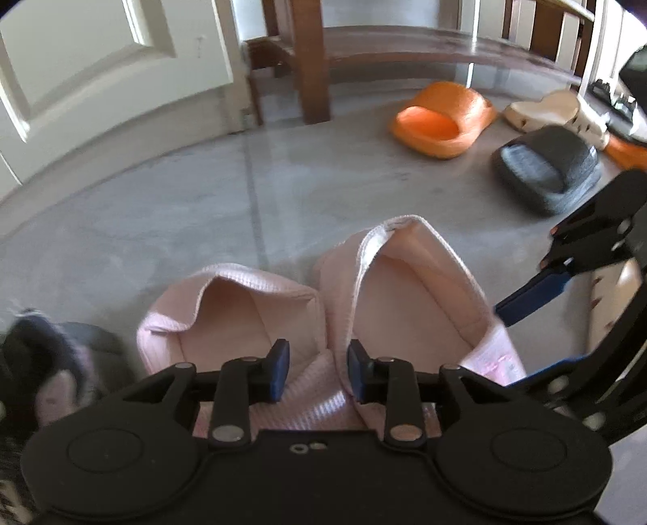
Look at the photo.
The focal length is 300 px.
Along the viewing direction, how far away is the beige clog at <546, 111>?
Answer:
It's 354 millimeters away.
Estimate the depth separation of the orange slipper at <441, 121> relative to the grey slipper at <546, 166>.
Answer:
It's 83 millimeters farther away.
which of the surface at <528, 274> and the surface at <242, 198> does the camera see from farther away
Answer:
The farther one is the surface at <242, 198>.
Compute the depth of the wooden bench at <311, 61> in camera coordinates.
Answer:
The depth is 305 millimeters.
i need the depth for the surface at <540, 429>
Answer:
It's 51 millimeters away.
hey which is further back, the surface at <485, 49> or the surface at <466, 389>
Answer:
Looks like the surface at <485, 49>.
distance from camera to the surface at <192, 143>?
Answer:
It's 383 millimeters away.
